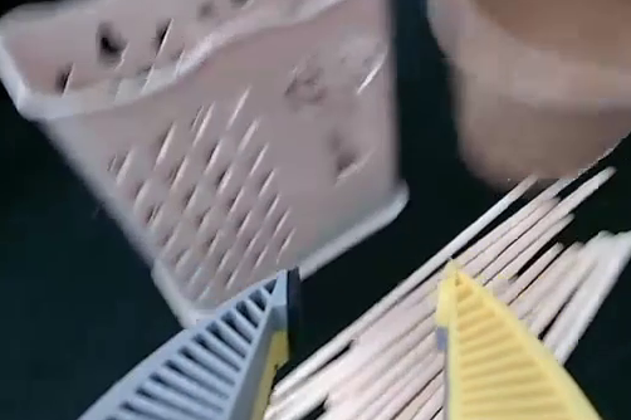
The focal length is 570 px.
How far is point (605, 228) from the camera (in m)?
0.297
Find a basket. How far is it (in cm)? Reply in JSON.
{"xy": [213, 88], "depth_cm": 20.1}
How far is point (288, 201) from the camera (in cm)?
26.1
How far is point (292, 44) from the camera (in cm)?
21.3
